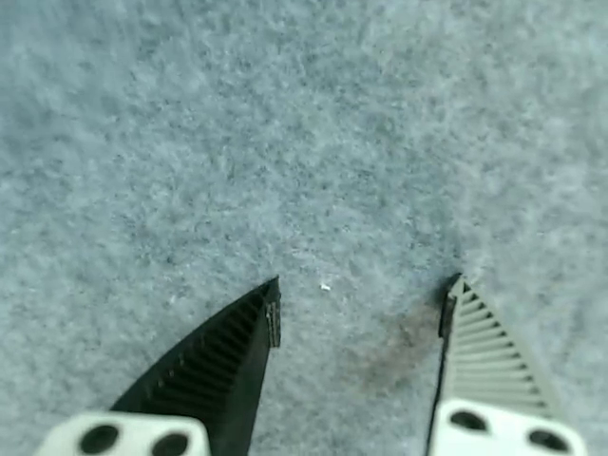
Input: For my depth test, please say which of pixel (426, 368) and pixel (14, 51) is the farther object. Format: JSON
Output: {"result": "pixel (426, 368)"}
Input: How far is it from pixel (594, 248) over to pixel (254, 318), in cm? Format: JSON
Output: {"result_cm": 9.1}
Input: How far apart are pixel (426, 368) and pixel (14, 51) in real space, point to point, in cm? Format: JSON
Output: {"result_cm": 13.7}
Input: How far is pixel (69, 347) located from pixel (93, 300), in cm? Format: JSON
Output: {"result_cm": 1.9}
